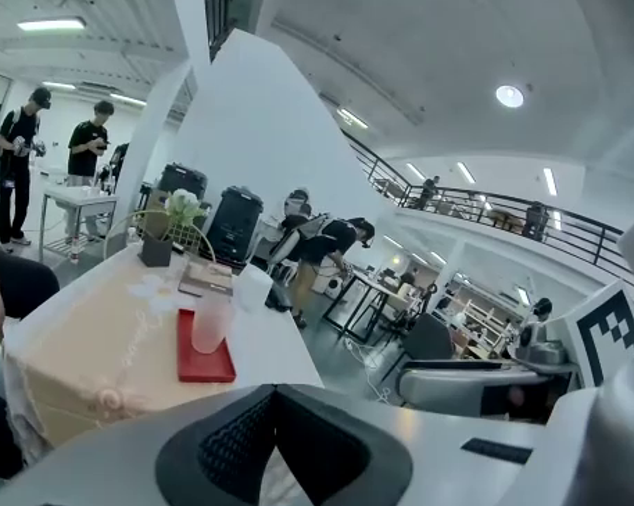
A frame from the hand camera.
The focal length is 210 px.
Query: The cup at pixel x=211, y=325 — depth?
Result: about 34 cm
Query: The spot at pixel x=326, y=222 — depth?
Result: about 214 cm
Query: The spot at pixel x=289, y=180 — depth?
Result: about 358 cm
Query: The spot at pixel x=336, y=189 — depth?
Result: about 406 cm
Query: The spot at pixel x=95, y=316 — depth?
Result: about 24 cm
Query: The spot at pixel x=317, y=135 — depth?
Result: about 357 cm
